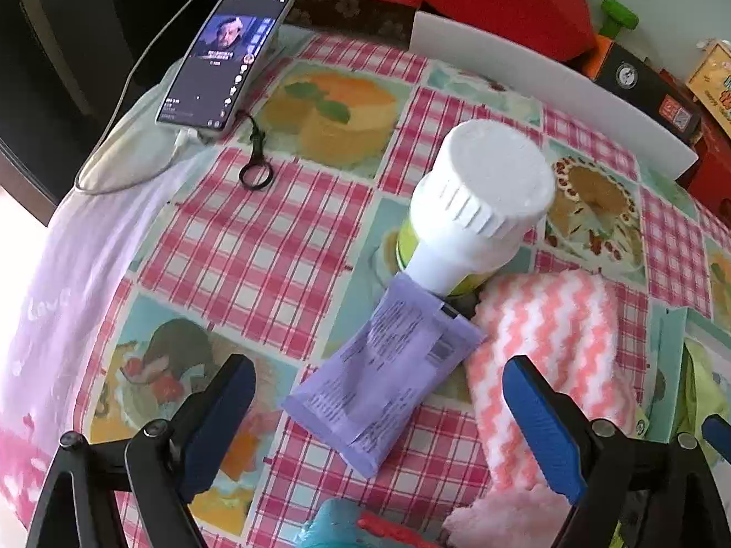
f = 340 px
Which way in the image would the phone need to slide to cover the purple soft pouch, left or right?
right

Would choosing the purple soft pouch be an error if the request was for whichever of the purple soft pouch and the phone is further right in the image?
no

